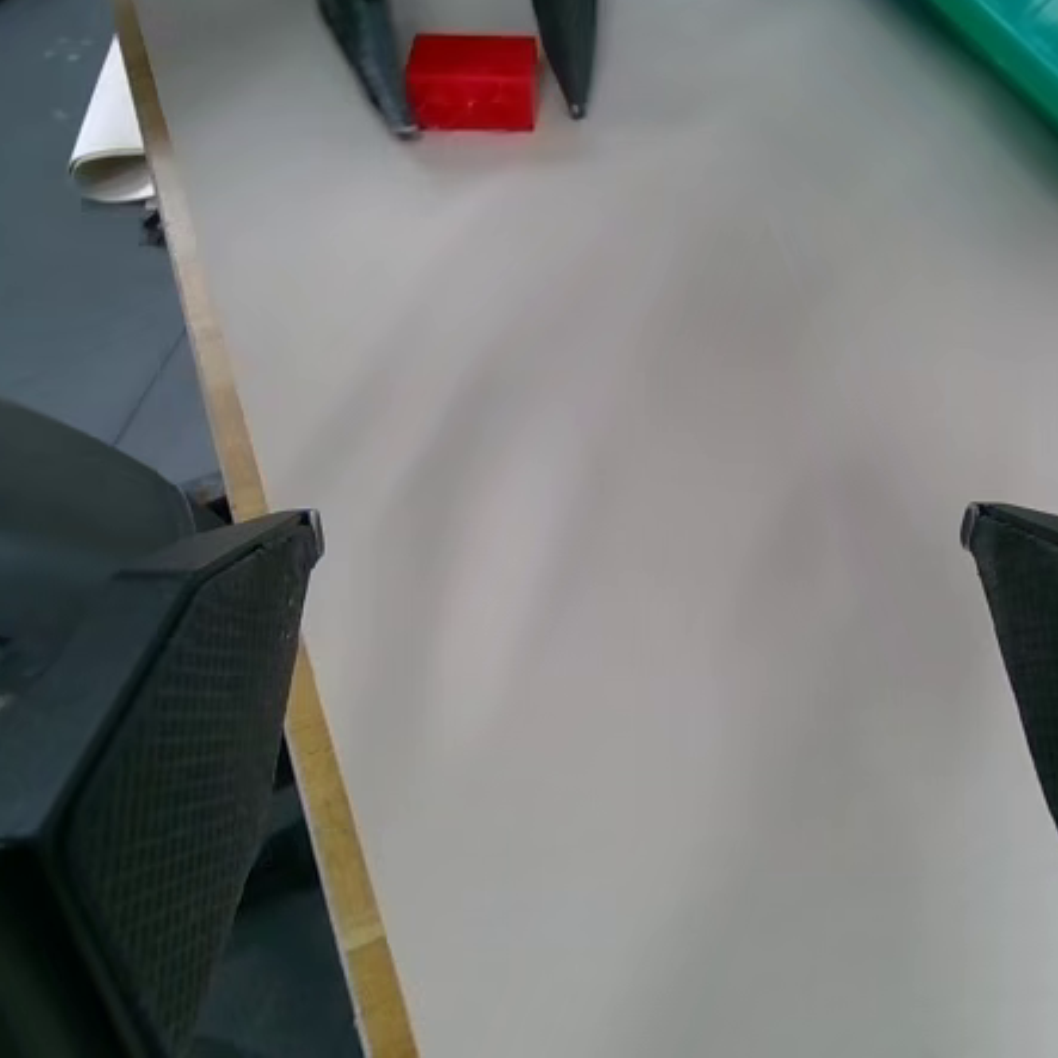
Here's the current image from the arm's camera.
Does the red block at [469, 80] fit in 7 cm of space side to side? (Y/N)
Y
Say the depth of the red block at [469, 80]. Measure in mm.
232
